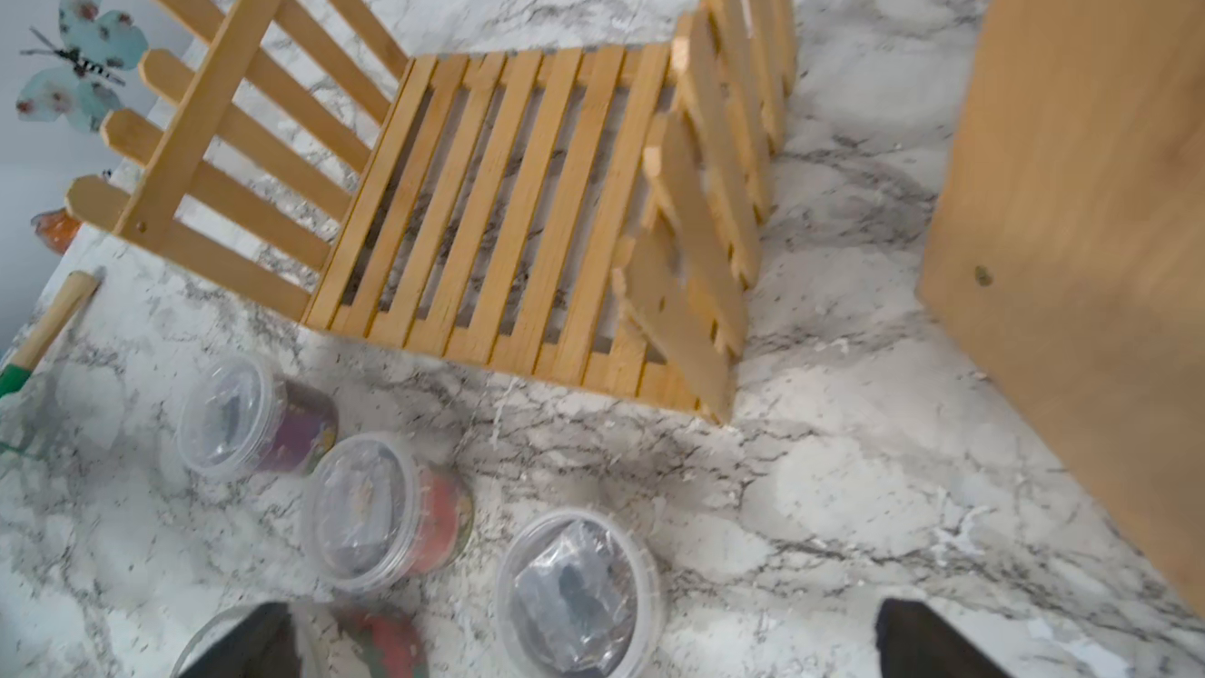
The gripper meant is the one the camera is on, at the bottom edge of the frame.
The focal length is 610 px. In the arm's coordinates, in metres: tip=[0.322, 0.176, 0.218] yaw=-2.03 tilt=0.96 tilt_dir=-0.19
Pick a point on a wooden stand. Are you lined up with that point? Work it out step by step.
Wooden stand: at (571, 274)
Going straight down, the gripper lands at: (741, 627)
Error right in the picture ~ -0.079 m
Error up in the picture ~ 0.174 m
Picture right, in the arm's axes = (cos(yaw), sin(yaw)) = (cos(-2.03), sin(-2.03)) = (-0.443, -0.896)
Picture up, in the arm's axes = (-sin(yaw), cos(yaw)) = (0.896, -0.443)
Move = error right * picture right + error up * picture up = -0.079 * (-0.443, -0.896) + 0.174 * (0.896, -0.443) = (0.191, -0.006) m
Target = tip + move = (0.322, 0.176) + (0.191, -0.006) = (0.513, 0.170) m
Length of the move = sqrt(0.191**2 + (-0.006)**2) = 0.191 m
Lined up (within 0.02 m)? 0.191 >= 0.02, so no
